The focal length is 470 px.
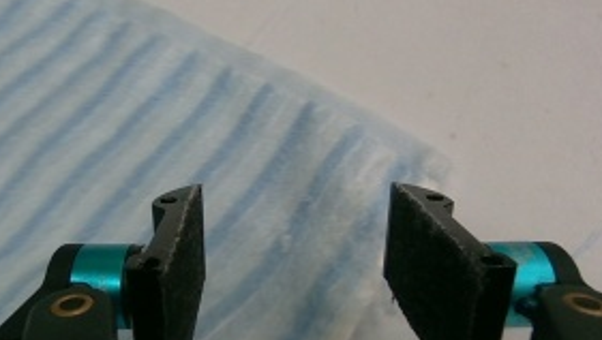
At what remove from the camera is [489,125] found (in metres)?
0.164

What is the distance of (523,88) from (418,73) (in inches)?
1.38

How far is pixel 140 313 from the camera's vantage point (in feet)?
0.223

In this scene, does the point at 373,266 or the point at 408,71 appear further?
the point at 408,71

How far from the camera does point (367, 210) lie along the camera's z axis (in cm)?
14.7

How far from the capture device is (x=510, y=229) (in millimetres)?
143

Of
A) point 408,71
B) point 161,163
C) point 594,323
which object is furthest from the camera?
point 408,71

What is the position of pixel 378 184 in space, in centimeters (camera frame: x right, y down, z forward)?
(2.4, 0.5, 15.2)

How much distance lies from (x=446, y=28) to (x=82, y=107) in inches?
5.59

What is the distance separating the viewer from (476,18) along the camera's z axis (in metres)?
0.192

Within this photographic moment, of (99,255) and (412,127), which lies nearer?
(99,255)

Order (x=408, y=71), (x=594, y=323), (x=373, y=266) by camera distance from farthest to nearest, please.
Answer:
(x=408, y=71) → (x=373, y=266) → (x=594, y=323)

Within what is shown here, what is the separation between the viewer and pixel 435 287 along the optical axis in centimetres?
8.3

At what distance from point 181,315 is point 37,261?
0.087 meters

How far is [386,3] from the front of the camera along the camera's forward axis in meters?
0.198

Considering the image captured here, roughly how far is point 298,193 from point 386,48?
71 mm

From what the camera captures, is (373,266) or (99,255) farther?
(373,266)

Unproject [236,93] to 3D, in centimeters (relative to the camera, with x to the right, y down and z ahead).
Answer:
(-2.4, -2.8, 17.3)

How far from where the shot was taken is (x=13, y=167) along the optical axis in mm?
156

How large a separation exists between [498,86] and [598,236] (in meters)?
0.059

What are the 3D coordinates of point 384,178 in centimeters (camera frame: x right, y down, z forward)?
(2.6, 0.3, 15.3)

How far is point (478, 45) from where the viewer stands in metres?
0.184

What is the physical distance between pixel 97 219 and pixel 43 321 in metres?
0.092
